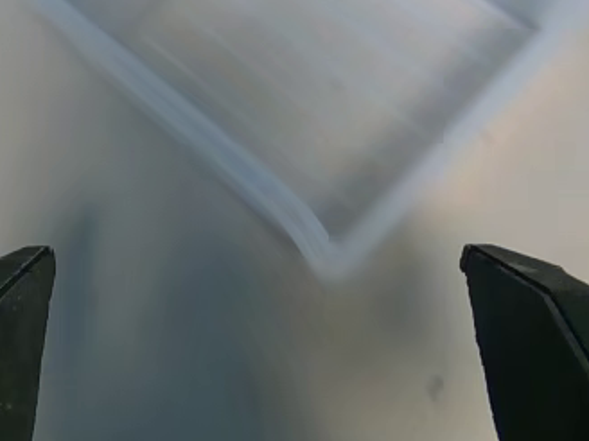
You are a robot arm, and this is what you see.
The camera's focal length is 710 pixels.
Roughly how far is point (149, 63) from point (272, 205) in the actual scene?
5.5 centimetres
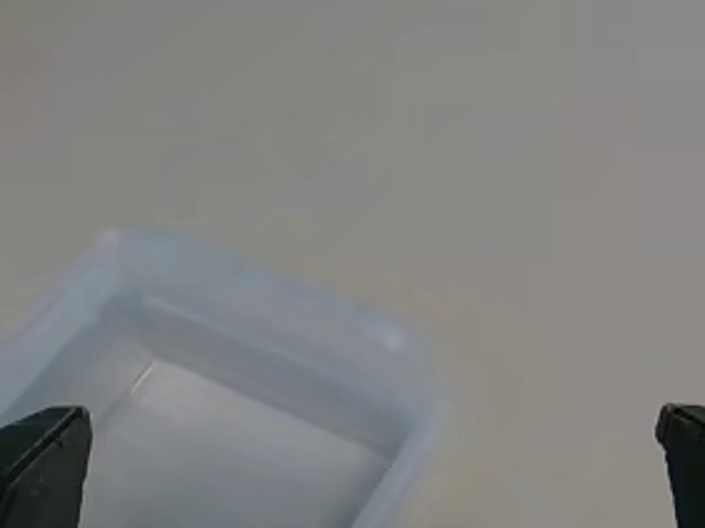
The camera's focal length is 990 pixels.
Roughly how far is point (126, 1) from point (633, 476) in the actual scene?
32.4 centimetres
